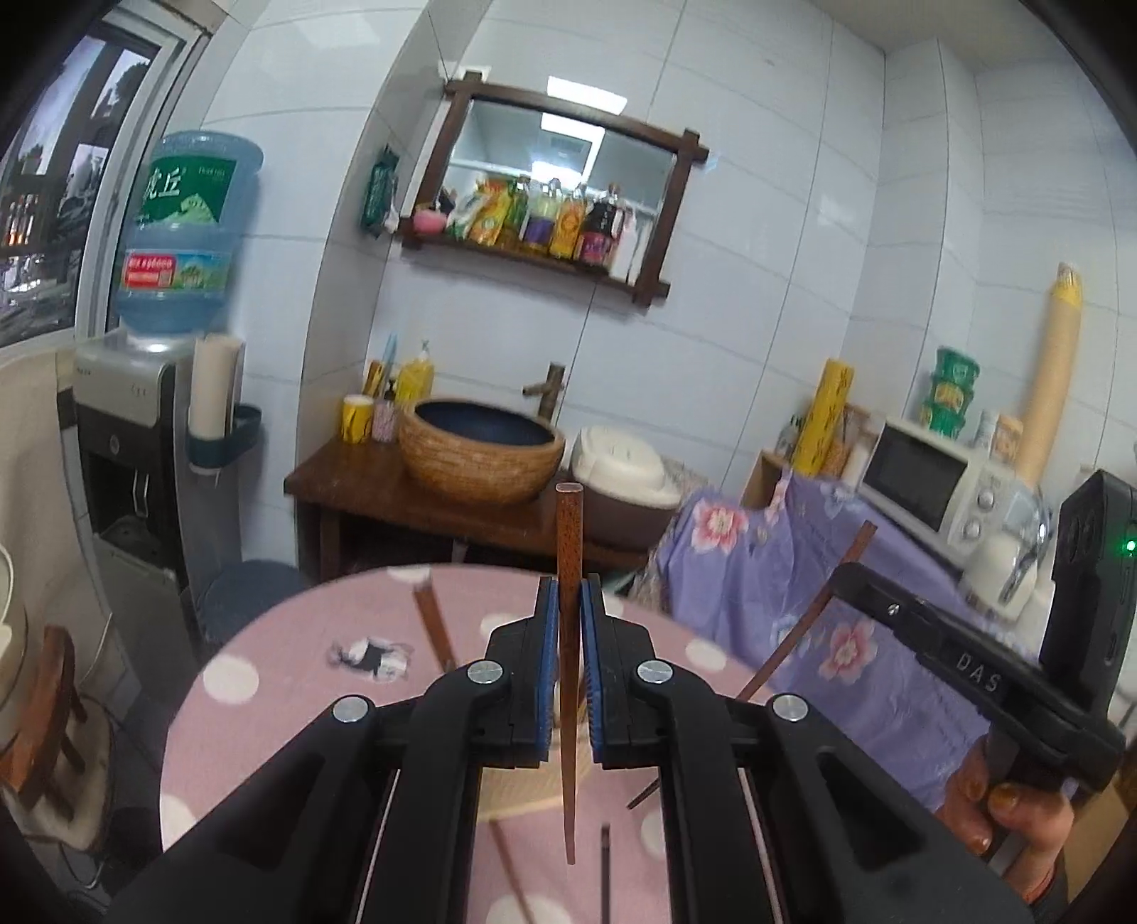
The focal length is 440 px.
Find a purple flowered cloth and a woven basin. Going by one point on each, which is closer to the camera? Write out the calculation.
Purple flowered cloth: at (789, 569), depth ≈ 100.3 cm
Woven basin: at (481, 455), depth ≈ 82.0 cm
Comparison: 82.0 < 100.3
Answer: woven basin
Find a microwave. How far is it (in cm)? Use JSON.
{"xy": [931, 477], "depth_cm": 77.6}
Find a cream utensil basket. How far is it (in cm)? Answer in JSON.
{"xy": [529, 790], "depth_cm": 30.3}
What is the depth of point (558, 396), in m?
1.231
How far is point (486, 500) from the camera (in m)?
0.885
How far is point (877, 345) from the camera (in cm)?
109.1
